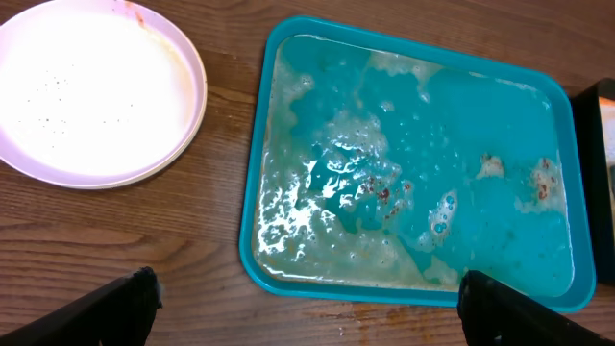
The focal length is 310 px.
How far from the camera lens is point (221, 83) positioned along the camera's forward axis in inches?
13.11

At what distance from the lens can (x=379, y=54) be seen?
0.384m

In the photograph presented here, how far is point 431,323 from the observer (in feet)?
1.056

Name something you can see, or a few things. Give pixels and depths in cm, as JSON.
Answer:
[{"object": "plates", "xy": [96, 91], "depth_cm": 29.9}]

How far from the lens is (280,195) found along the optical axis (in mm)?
315

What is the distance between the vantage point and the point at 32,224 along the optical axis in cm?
26.4

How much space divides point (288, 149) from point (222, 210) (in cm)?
9.1

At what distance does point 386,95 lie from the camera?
37.2 centimetres

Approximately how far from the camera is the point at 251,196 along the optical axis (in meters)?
0.303

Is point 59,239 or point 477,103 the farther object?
point 477,103

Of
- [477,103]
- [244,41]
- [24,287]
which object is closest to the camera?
[24,287]

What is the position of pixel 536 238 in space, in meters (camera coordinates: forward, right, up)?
(0.372, 0.274, -0.078)

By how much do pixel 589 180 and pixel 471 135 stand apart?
0.163m

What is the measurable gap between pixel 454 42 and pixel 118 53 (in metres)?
0.407

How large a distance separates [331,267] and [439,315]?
0.129 metres

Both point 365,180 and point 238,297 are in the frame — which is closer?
point 238,297

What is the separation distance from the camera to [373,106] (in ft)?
1.194

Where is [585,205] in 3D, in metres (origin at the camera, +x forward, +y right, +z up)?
(0.384, 0.345, -0.039)
